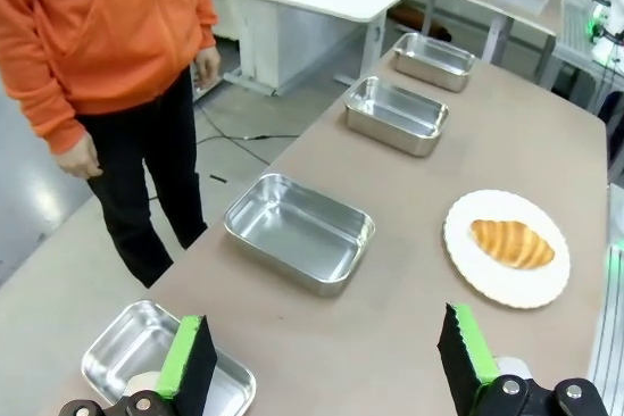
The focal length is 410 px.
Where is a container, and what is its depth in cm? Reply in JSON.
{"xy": [381, 100], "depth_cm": 80.3}
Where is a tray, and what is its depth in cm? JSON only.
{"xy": [310, 236], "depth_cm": 58.7}
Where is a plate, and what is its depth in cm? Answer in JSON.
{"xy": [515, 288], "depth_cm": 53.3}
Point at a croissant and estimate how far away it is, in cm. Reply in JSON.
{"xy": [509, 242], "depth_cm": 55.6}
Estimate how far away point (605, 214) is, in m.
0.651
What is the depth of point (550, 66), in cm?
162.4
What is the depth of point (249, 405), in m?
0.413
